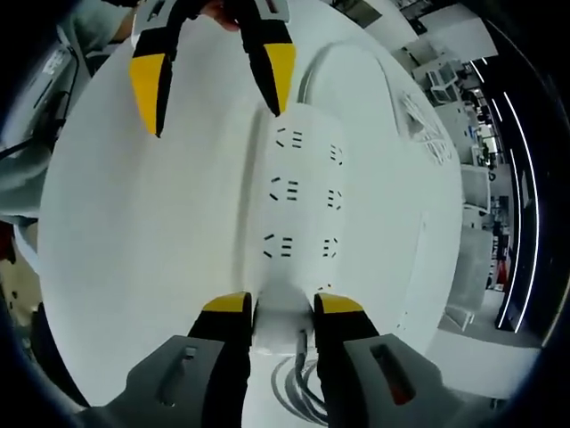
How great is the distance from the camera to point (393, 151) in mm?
280

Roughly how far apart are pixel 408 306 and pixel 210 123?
19.80 inches

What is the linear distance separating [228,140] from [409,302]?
0.472 meters

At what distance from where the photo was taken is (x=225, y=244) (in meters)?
0.159

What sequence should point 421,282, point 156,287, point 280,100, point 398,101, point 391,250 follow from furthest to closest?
point 421,282
point 398,101
point 391,250
point 156,287
point 280,100

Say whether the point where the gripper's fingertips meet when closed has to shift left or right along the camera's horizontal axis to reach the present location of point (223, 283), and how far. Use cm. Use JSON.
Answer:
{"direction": "left", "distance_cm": 6.6}

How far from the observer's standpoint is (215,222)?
0.156 meters

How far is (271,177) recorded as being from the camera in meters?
0.152

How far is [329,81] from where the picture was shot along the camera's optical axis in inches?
8.52

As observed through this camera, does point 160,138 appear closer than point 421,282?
Yes

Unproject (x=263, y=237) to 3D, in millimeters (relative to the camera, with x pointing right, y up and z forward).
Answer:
(-17, -20, 155)

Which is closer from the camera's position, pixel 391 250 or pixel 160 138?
pixel 160 138

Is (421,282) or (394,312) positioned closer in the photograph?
(394,312)

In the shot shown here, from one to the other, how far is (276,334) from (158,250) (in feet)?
0.379

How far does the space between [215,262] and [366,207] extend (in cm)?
19.8

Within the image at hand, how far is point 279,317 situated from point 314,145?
0.145m

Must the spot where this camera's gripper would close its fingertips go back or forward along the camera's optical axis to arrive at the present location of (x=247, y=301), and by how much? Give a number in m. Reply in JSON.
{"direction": "back", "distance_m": 0.032}

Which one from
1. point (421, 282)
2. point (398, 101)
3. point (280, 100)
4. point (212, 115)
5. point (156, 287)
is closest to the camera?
point (280, 100)

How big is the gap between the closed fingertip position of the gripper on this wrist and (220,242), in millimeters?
79

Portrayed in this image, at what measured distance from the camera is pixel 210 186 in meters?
0.153

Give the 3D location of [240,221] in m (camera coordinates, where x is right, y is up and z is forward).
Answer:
(-0.039, -0.008, 0.165)

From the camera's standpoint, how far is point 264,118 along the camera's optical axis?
6.59 inches

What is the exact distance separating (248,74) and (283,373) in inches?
14.47

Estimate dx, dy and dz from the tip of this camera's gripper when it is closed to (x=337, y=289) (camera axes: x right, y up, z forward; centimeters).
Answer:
(5.6, -4.0, 8.9)

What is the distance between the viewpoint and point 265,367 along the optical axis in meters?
0.174

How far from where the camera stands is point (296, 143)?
15.8 cm

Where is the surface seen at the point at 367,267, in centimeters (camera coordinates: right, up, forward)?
(11.9, -7.7, 24.3)
